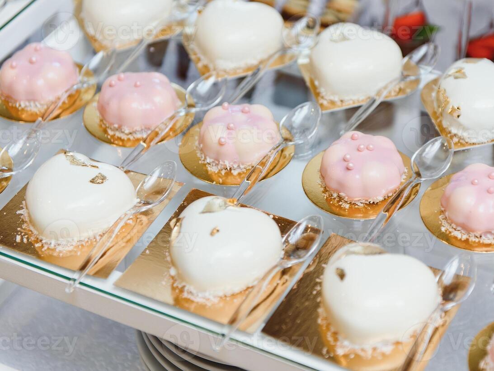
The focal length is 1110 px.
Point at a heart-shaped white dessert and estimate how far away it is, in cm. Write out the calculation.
Location: (377, 297)
Endpoints: (322, 300), (439, 293)
Span in pixels = sqrt((439 - 322)^2 + (300 - 293)^2) = 117 px
Actual span ≈ 5.8 cm
Depth = focal length * actual span / span in pixels = 1110 * 5.8 / 117 = 55.0 cm
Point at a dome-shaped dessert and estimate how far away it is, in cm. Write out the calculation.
Location: (362, 168)
Endpoints: (320, 165), (405, 170)
Span in pixels = sqrt((405 - 320)^2 + (170 - 165)^2) = 85 px
Actual span ≈ 4.8 cm
Depth = focal length * actual span / span in pixels = 1110 * 4.8 / 85 = 62.7 cm
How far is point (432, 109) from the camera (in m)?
0.701
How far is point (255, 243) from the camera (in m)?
0.574
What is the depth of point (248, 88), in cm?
72.4
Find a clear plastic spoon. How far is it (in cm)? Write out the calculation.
Location: (290, 257)
Endpoints: (214, 348), (321, 217)
Span in pixels = sqrt((321 - 214)^2 + (348 - 217)^2) = 169 px
Actual span ≈ 9.0 cm
Depth = focal length * actual span / span in pixels = 1110 * 9.0 / 169 = 59.1 cm
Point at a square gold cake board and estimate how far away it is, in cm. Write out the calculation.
Location: (165, 291)
Endpoints: (130, 265), (283, 292)
Span in pixels = sqrt((283 - 130)^2 + (292 - 265)^2) = 155 px
Actual span ≈ 8.0 cm
Depth = focal length * actual span / span in pixels = 1110 * 8.0 / 155 = 57.3 cm
